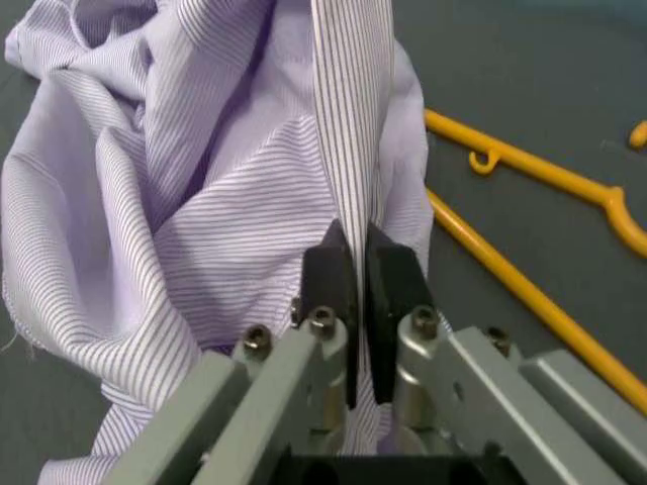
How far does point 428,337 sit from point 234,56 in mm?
150

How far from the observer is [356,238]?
0.397 feet

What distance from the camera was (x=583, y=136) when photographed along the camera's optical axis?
0.285m

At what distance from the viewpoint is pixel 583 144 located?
282 mm

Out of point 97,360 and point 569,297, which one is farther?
point 569,297

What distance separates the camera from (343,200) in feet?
0.408

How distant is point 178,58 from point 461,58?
0.286 meters

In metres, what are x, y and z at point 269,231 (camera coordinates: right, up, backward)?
(-0.025, 0.005, -0.158)

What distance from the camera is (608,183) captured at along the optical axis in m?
0.263

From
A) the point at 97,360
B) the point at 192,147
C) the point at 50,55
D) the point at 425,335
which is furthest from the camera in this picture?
the point at 50,55

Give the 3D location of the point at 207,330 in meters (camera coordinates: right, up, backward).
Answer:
(-0.056, -0.032, -0.162)

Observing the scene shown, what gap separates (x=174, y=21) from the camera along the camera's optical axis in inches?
6.51

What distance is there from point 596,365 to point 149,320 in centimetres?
24.6

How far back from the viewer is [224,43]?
6.73 inches

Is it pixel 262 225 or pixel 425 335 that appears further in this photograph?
pixel 262 225

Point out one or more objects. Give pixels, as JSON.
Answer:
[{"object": "orange plastic hanger", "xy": [517, 277]}, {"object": "lilac striped shirt", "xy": [202, 192]}]

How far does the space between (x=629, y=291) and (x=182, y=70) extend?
11.94 inches

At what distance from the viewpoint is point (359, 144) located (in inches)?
5.08
